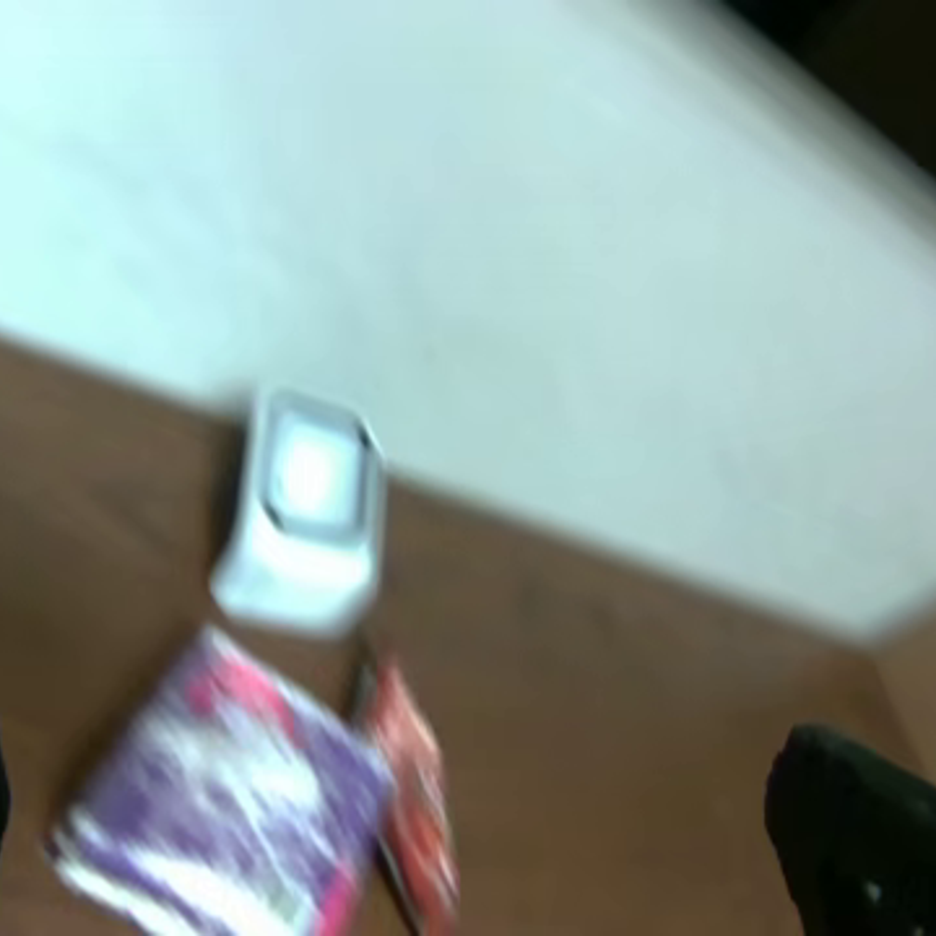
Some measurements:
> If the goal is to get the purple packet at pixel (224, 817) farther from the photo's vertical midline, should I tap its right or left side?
right
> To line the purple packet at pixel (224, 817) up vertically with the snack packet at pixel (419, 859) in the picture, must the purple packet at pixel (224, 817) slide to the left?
no
